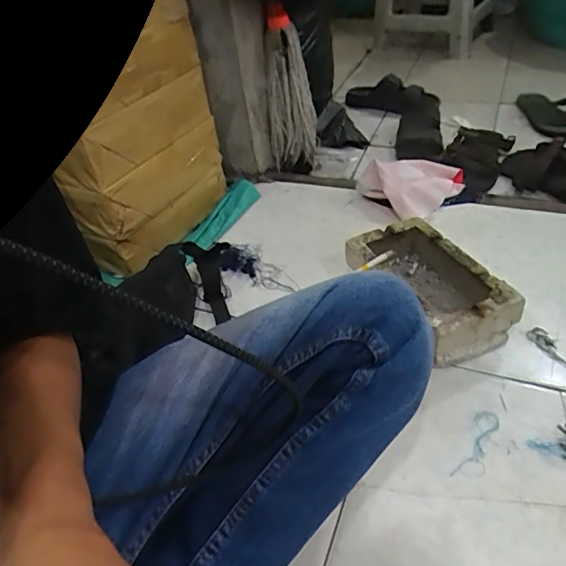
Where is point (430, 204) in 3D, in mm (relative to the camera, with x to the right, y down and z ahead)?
(268, -143, 894)

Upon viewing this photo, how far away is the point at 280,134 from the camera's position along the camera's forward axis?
1.005 meters

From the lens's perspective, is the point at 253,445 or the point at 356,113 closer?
the point at 253,445

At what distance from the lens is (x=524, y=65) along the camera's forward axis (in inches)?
57.87

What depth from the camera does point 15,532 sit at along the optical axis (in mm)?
203

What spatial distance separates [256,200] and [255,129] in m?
0.143

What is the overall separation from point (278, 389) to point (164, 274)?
0.404 metres

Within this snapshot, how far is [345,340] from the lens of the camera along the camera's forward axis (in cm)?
36.2

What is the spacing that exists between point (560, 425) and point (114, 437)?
1.540 ft

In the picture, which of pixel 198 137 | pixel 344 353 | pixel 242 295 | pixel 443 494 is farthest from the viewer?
pixel 198 137

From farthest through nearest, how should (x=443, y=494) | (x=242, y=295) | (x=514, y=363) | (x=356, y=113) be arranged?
1. (x=356, y=113)
2. (x=242, y=295)
3. (x=514, y=363)
4. (x=443, y=494)

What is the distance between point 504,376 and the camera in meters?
0.605

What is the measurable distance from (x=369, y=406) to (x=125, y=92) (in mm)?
558

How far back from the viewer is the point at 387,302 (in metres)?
0.377

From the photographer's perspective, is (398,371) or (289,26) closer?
(398,371)

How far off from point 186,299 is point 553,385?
501mm

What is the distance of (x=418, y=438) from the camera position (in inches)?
21.64

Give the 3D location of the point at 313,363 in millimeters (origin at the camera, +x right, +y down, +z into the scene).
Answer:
(23, 60, 367)

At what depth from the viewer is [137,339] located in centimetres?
61.5

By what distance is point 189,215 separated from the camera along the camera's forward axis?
86.3cm

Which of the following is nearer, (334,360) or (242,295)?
(334,360)

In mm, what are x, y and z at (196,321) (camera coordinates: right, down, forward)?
(-128, 57, 727)

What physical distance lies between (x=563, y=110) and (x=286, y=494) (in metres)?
1.373
